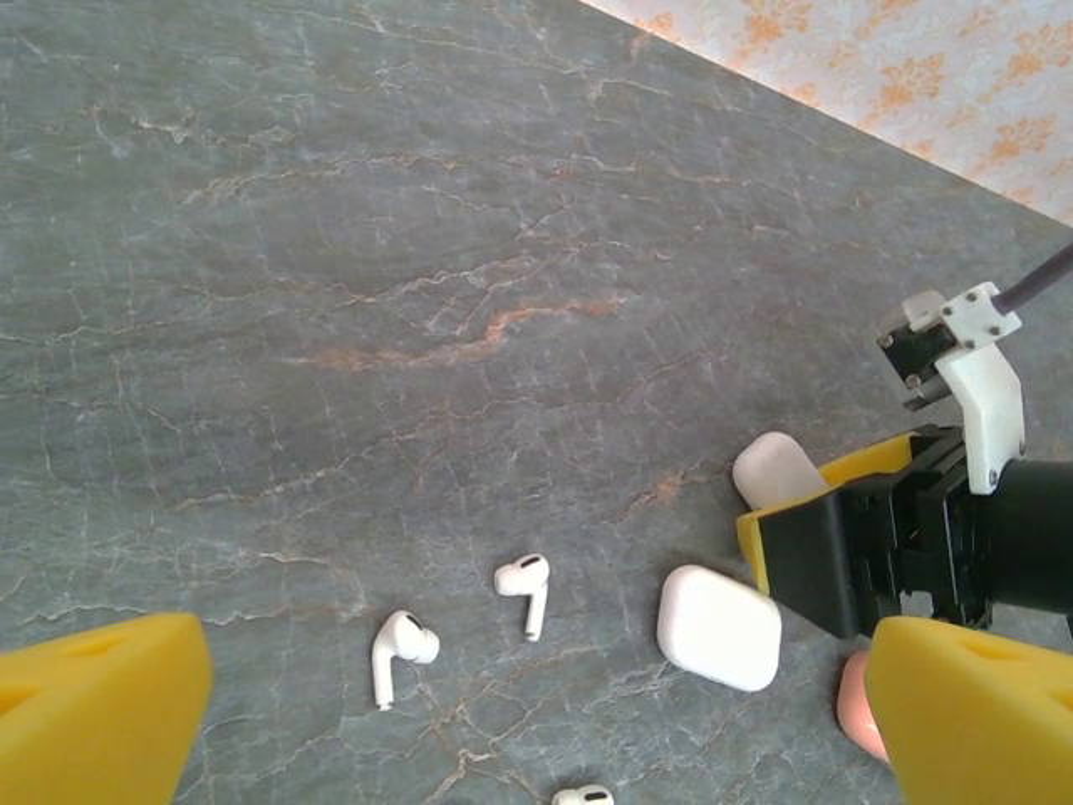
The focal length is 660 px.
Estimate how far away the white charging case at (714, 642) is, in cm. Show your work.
Physical size ≈ 4.5 cm
Edge pixels: (703, 677), (735, 580)
Size in pixels = √((735 - 703)² + (677 - 580)²) = 102 px
Distance from the camera = focal length × physical size / size in pixels = 660 × 4.5 / 102 = 29.1 cm
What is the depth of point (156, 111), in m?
0.286
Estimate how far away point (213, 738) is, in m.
0.210
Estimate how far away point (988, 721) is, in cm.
7.1
